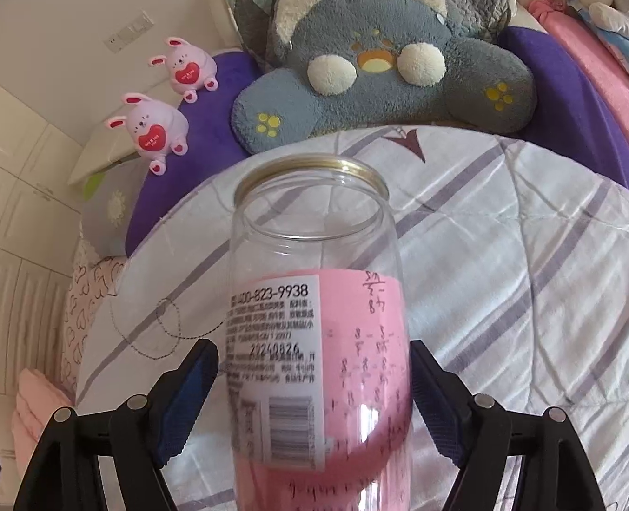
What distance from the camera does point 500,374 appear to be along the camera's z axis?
0.10 metres

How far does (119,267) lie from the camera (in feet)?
2.80

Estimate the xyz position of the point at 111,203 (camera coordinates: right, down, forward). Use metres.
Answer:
(-0.666, -0.180, 0.761)

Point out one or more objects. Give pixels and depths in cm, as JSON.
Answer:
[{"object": "grey cat cushion", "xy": [388, 49], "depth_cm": 42.7}, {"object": "striped round table cover", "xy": [546, 286], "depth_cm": 10.5}, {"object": "pink label", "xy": [364, 370], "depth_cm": 7.5}]

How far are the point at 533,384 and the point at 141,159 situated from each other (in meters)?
1.01

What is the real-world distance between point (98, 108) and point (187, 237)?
59.43 inches

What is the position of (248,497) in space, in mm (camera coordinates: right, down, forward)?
(-21, 77, 65)

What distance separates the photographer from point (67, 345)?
87.5 cm

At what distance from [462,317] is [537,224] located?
0.218 ft

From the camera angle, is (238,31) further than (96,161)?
No

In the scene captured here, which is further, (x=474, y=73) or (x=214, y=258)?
(x=474, y=73)

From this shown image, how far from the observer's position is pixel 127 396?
159mm

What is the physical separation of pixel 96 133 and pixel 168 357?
1.54 metres

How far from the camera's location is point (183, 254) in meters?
0.18

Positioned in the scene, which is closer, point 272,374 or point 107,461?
point 272,374

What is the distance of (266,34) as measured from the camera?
54.5cm

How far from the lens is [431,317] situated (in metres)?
0.12

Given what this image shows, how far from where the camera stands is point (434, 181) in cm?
14.2
